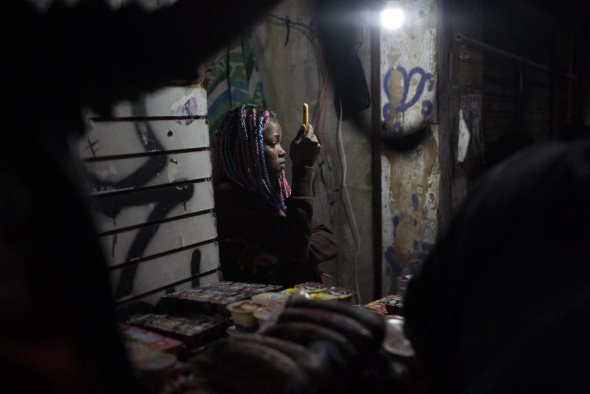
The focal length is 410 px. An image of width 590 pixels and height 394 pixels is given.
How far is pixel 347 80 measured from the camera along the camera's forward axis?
4.77 meters

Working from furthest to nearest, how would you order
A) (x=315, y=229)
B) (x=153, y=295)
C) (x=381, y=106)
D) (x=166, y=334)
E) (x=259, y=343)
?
(x=381, y=106), (x=315, y=229), (x=153, y=295), (x=166, y=334), (x=259, y=343)

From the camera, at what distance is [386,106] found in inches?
177

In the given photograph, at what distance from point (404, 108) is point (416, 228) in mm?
1284

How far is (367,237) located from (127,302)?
316cm

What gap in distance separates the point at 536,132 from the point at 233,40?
6.35 metres

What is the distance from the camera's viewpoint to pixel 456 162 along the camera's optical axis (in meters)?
4.73

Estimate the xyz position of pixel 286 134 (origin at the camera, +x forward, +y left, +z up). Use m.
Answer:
(5.31, 0.11, 0.80)

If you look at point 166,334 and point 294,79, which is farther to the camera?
point 294,79

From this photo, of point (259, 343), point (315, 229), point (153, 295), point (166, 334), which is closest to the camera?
point (259, 343)

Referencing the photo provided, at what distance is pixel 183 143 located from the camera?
8.42ft

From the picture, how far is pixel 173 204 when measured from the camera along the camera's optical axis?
8.30 ft

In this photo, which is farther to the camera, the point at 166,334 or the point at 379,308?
the point at 379,308

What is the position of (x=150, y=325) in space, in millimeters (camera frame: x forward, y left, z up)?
(2037, 711, -632)

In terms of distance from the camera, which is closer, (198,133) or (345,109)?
(198,133)

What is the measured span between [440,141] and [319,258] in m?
1.90

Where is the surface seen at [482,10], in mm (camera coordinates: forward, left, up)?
(5277, -2389, 2373)

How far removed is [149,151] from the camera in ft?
7.84

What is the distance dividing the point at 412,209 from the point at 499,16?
11.5 ft

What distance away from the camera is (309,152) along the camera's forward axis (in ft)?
10.7

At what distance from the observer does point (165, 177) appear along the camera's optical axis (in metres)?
2.48

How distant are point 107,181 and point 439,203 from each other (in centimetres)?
329

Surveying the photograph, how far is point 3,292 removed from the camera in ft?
3.48
